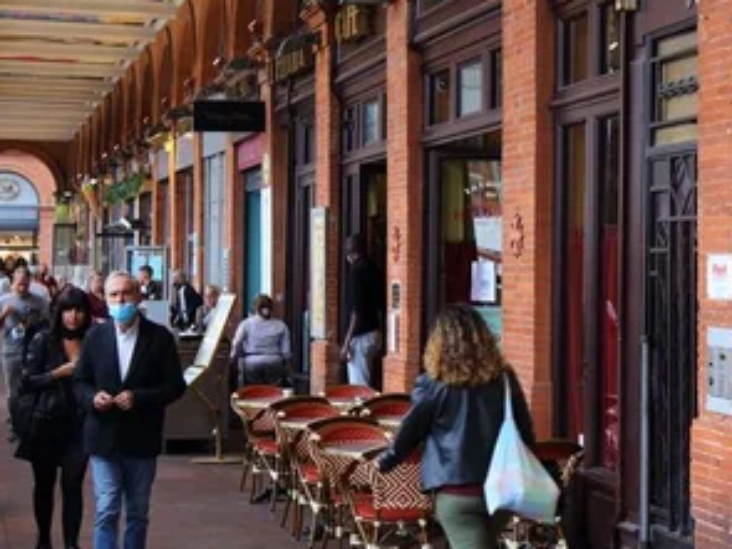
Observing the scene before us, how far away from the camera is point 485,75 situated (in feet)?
40.0

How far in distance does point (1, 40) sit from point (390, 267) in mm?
23963

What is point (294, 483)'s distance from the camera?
38.1 feet

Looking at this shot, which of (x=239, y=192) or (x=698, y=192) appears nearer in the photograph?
(x=698, y=192)

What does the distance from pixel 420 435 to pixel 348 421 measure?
298 centimetres

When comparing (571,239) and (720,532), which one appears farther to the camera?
(571,239)

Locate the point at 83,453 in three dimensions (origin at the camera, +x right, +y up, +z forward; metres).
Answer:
(-1.57, -0.99, 10.06)

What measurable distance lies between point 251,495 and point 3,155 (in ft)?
182

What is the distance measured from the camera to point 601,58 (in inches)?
390

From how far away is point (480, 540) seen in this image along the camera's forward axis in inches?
278

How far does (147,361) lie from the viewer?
29.7ft

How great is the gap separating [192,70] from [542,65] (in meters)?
18.3

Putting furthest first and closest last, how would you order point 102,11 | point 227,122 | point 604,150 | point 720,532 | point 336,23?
point 102,11 → point 227,122 → point 336,23 → point 604,150 → point 720,532

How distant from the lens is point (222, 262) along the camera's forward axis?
79.8 ft

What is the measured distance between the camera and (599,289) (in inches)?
397

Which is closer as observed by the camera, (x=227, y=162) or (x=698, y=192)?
(x=698, y=192)

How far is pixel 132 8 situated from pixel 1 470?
16506 mm

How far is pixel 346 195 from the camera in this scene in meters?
16.8

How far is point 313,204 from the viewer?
18.3m

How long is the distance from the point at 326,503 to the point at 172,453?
6.22 meters

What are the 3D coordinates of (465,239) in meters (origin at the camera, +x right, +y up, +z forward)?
(0.77, 0.27, 13.74)

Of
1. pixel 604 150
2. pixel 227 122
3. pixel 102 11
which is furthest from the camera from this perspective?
pixel 102 11

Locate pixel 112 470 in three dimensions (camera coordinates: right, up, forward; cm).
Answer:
(-126, -98, 905)
